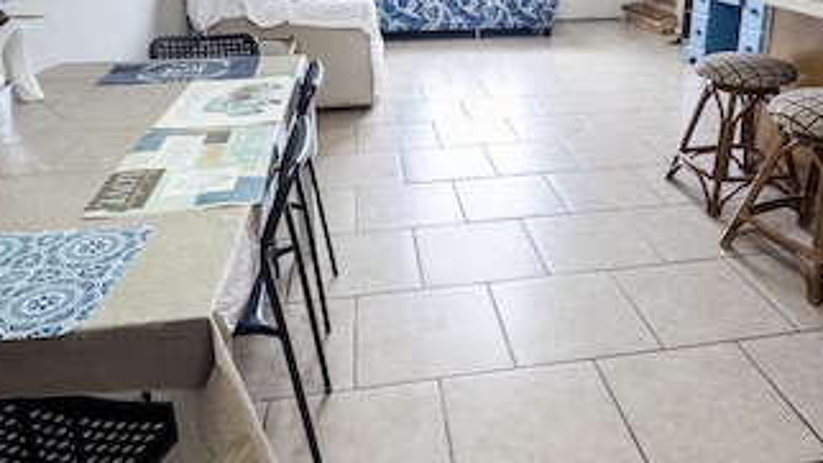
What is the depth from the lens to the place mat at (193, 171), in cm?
132.0
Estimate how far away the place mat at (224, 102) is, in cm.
175.8
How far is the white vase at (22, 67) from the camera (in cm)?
179.2
